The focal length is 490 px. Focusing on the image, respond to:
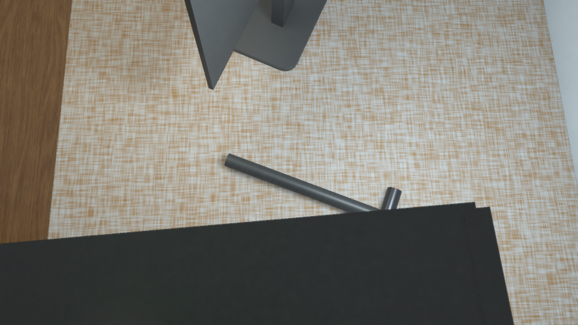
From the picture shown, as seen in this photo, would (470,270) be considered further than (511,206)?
No

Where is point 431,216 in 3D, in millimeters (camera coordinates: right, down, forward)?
(78, 29, 265)

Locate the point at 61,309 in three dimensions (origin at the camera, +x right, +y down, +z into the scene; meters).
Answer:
(-0.114, 0.074, 0.243)

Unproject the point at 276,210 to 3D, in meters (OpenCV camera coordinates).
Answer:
(-0.022, 0.085, 0.862)

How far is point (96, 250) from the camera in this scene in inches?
9.91

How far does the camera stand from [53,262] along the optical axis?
0.249m

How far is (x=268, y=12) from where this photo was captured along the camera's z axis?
95.3cm

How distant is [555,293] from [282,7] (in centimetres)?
69.9

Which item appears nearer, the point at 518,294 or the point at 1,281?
the point at 1,281

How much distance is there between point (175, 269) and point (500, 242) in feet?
2.490

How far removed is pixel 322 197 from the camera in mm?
848

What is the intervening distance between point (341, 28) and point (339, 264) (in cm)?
78.0

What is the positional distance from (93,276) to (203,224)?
605 millimetres

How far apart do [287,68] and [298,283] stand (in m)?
0.714

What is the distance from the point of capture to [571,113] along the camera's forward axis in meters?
0.916

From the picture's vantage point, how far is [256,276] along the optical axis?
25.2cm

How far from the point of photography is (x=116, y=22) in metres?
0.943

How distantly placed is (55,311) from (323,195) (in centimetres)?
62.9

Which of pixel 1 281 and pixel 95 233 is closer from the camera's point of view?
pixel 1 281

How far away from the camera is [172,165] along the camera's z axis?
34.43 inches

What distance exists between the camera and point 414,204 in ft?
2.876
